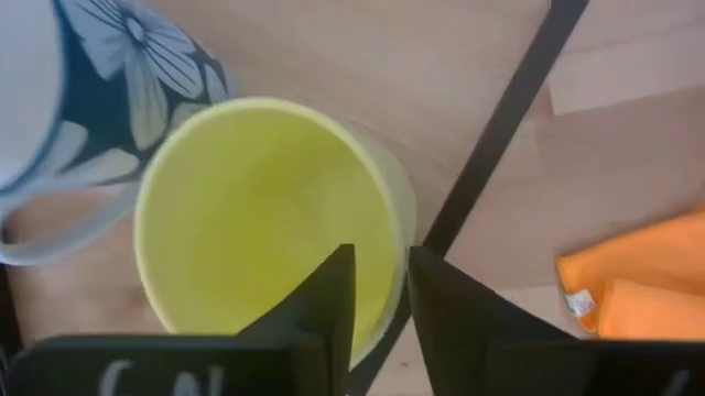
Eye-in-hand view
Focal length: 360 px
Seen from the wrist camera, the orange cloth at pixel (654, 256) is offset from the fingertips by 0.222 metres right.
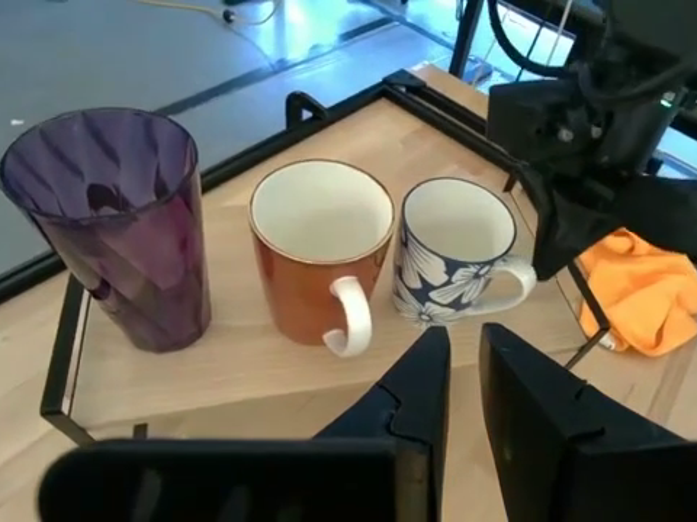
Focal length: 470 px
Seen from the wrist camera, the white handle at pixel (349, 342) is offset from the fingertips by 0.047 metres left.
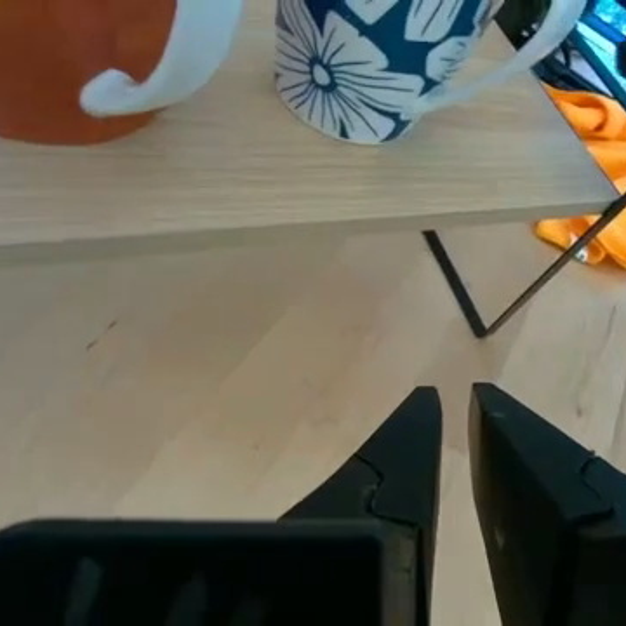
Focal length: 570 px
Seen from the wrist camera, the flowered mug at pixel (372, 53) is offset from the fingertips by 0.017 metres left.
